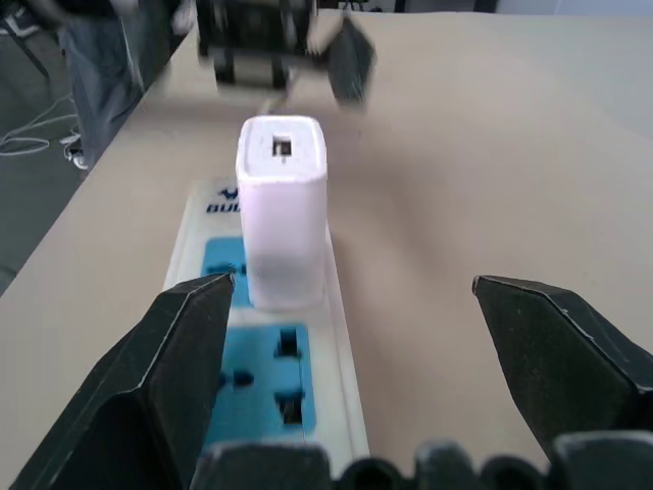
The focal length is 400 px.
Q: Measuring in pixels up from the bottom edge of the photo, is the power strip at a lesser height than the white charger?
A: yes
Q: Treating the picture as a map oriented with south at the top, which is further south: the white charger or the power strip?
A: the white charger
